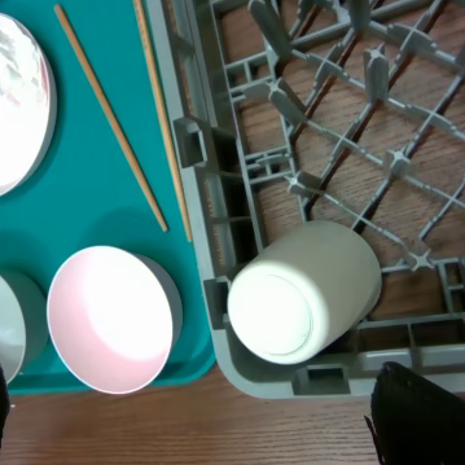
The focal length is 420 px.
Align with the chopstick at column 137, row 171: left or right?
left
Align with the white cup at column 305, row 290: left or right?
right
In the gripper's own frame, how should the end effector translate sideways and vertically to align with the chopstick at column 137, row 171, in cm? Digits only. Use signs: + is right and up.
-4.6, -3.5
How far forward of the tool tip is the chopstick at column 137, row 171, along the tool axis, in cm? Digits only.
28.3
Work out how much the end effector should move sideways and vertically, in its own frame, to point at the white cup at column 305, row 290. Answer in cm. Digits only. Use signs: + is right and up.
5.6, -4.0
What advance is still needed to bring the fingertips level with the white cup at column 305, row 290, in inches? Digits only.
4.0
